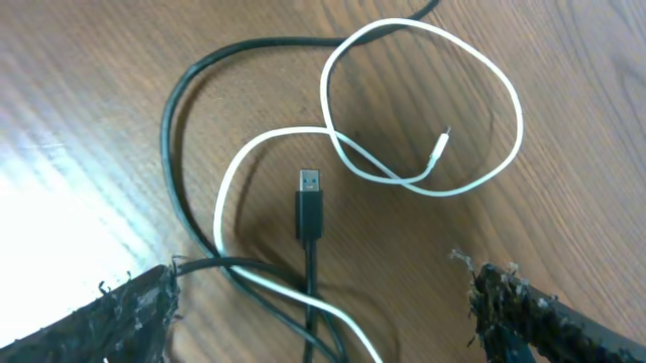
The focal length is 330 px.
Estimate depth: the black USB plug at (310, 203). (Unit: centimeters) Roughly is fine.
19 cm
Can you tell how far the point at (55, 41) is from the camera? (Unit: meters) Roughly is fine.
0.16 m
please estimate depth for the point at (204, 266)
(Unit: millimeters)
169 mm
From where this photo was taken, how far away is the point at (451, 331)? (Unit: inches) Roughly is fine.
9 in
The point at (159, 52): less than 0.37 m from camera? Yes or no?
yes
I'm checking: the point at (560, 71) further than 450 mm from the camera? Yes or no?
no
